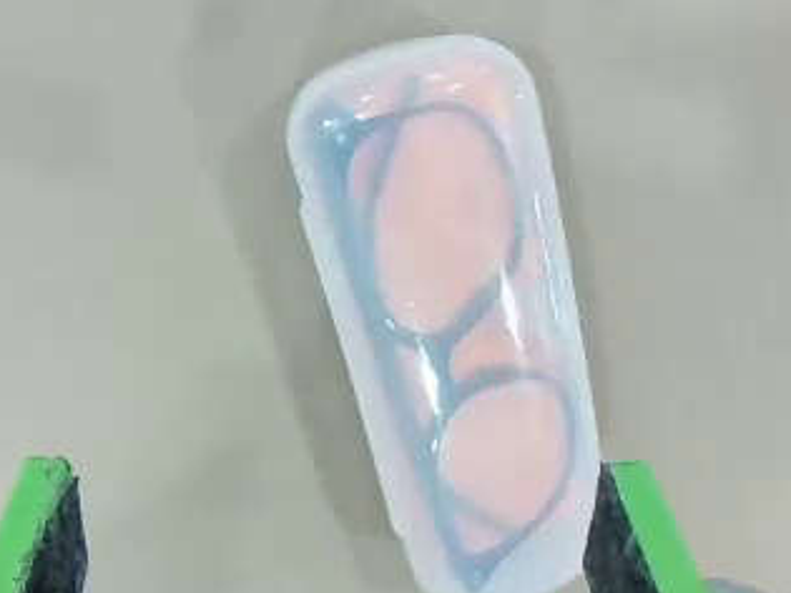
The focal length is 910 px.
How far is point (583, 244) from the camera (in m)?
0.249
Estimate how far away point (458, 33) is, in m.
0.224
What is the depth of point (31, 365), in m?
0.240
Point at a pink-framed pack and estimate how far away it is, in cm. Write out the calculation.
Position in the image: (443, 317)
Edges: (342, 348), (573, 301)
Span in the image = √((573 - 342)² + (348 - 301)²) = 236 px
Physical span ≈ 6.6 cm
Depth = focal length · physical span / span in the image = 910 · 6.6 / 236 = 25.4 cm
